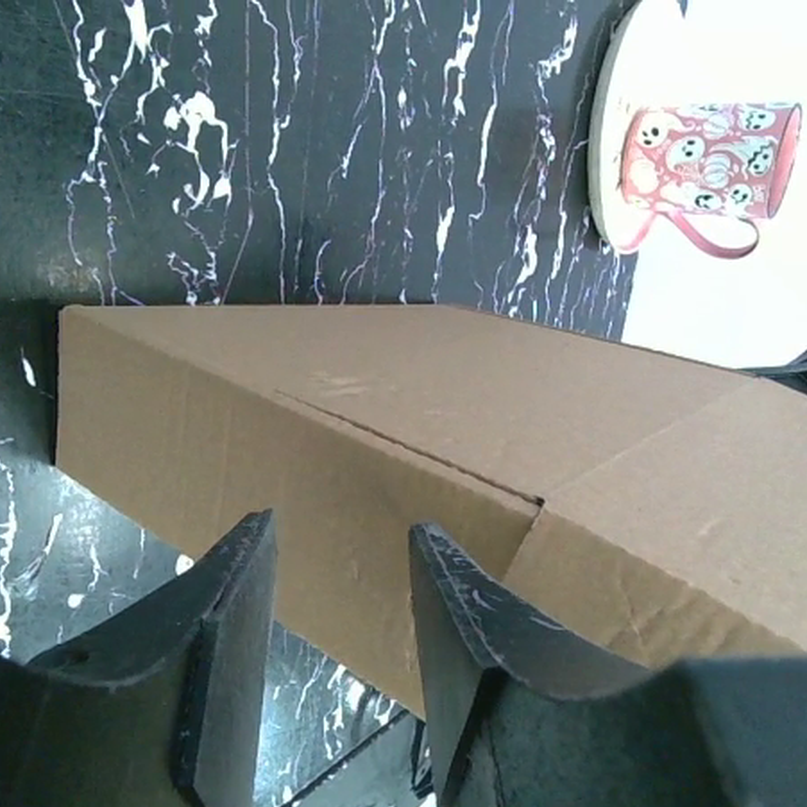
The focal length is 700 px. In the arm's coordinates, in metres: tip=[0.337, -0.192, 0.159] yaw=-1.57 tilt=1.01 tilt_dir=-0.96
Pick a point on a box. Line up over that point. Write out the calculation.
Box: pixel (684, 509)
Where the gripper would land: (3, 396)
Gap right in the picture ~ 0.050 m
Gap up in the picture ~ 0.003 m
Picture right, in the arm's axes = (cos(yaw), sin(yaw)) = (cos(-1.57), sin(-1.57)) = (0.001, -1.000)
Picture up, in the arm's axes = (-sin(yaw), cos(yaw)) = (1.000, 0.001)
Move = gap right * picture right + gap up * picture up = 0.050 * (0.001, -1.000) + 0.003 * (1.000, 0.001) = (0.003, -0.050) m
New position = tip + move = (0.337, -0.192) + (0.003, -0.050) = (0.340, -0.242) m
Distance to move = sqrt(0.003**2 + (-0.050)**2) = 0.050 m
Lined up before moving (within 0.02 m)? 0.050 >= 0.02, so no
